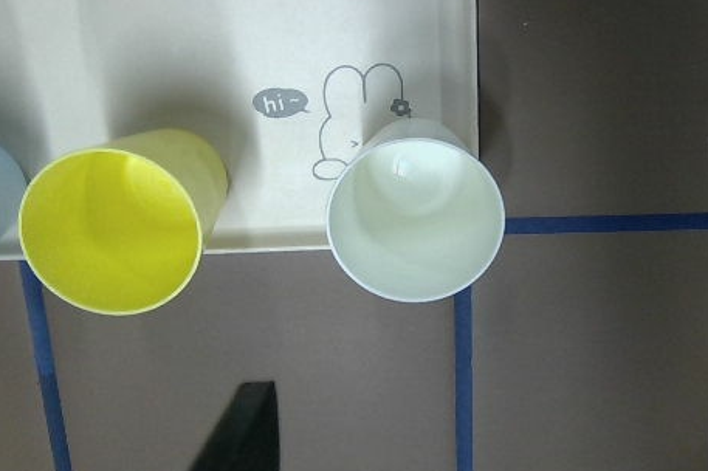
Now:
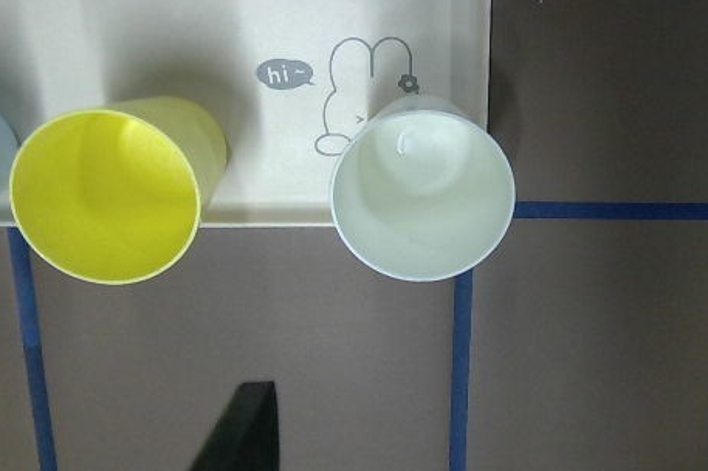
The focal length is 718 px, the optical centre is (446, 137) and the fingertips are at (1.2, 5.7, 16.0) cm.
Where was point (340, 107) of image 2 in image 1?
[335, 133]
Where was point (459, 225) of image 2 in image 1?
[453, 245]
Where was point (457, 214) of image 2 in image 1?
[451, 235]
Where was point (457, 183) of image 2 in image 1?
[450, 204]
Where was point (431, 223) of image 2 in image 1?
[426, 244]
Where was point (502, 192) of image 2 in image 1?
[492, 213]
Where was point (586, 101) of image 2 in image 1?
[574, 119]
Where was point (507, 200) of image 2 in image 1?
[497, 221]
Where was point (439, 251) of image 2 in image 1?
[435, 271]
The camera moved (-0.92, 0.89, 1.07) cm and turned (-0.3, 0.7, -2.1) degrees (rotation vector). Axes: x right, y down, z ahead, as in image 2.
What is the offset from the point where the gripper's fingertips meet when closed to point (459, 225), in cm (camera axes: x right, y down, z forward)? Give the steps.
Match in image 1: (453, 245)
Lens distortion: small
Corrected for the turn = (453, 245) rotated by (0.3, -0.7, 2.1) degrees = (440, 241)
Shift in x = 440 − 459 = -19 px
Pixels from centre = 440 − 446 = -6 px
Depth = (focal length × move right − pixels from centre × move ahead) / shift = (718 × (-0.92) − (-6) × 1.07) / (-19) = (-660.56 − (-6.42)) / (-19) = -654.14 / (-19) = 34.4 cm
Right of the camera = (x − centre x) × depth / focal length = (459 − 446) × 34.4 / 718 = 0.6 cm
Down from the camera = (y − centre y) × depth / focal length = (225 − 137) × 34.4 / 718 = 4.2 cm
From the fingertips = (right, down, depth) − fingertips = (0.6, 4.2, 34.4) − (1.2, 5.7, 16.0) = (-0.6, -1.5, 18.4) cm
Is that point where the fingertips would close? no
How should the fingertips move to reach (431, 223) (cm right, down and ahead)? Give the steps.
Match in image 1: (426, 244)
Lens distortion: small
Corrected for the turn = (426, 244) rotated by (0.3, -0.7, 2.1) degrees = (413, 239)
Shift in x = 413 − 431 = -18 px
Pixels from centre = 413 − 446 = -33 px
Depth = (focal length × move right − pixels from centre × move ahead) / shift = (718 × (-0.92) − (-33) × 1.07) / (-18) = (-660.56 − (-35.31)) / (-18) = -625.25 / (-18) = 34.7 cm
Right of the camera = (x − centre x) × depth / focal length = (431 − 446) × 34.7 / 718 = -0.7 cm
Down from the camera = (y − centre y) × depth / focal length = (223 − 137) × 34.7 / 718 = 4.2 cm
From the fingertips = (right, down, depth) − fingertips = (-0.7, 4.2, 34.7) − (1.2, 5.7, 16.0) = (-1.9, -1.5, 18.7) cm
Is that point where the fingertips would close? no
